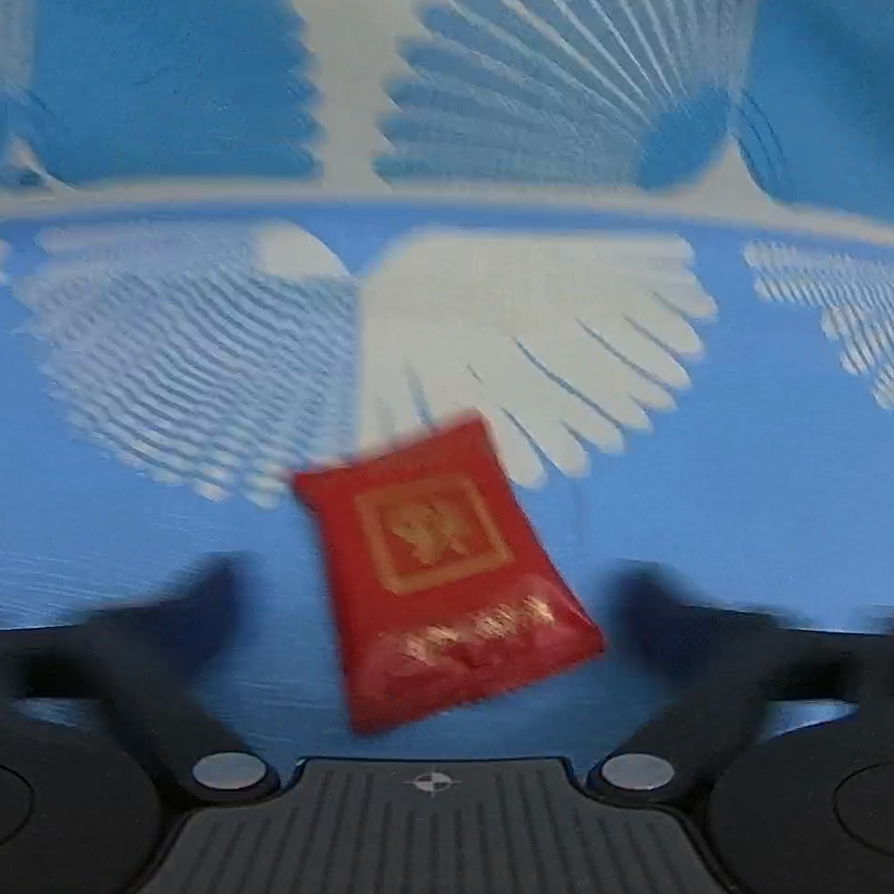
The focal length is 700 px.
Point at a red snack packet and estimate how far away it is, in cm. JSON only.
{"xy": [453, 607], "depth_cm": 13.9}
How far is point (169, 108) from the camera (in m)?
0.239
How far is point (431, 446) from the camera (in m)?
0.177
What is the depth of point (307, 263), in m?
0.247
